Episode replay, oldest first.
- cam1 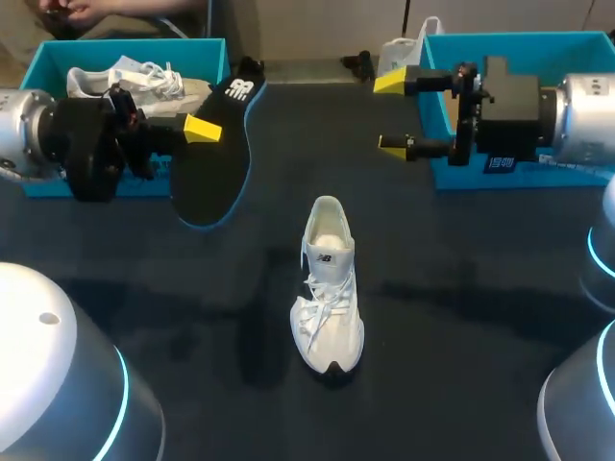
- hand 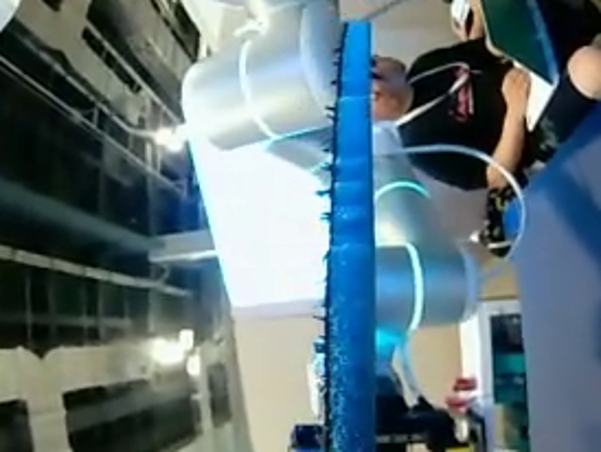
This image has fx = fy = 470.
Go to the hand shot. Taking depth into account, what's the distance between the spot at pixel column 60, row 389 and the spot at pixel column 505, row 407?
457 centimeters

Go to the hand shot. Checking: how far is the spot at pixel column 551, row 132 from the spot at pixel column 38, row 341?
490 centimeters

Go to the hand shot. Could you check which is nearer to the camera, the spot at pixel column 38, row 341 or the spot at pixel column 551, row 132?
the spot at pixel column 551, row 132

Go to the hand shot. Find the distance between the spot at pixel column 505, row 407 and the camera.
174 centimeters

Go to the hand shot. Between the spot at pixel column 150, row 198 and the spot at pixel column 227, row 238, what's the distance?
480 centimeters

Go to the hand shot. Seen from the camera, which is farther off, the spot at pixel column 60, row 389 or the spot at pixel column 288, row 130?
the spot at pixel column 60, row 389

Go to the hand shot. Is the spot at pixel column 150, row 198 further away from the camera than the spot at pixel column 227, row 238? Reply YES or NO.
YES

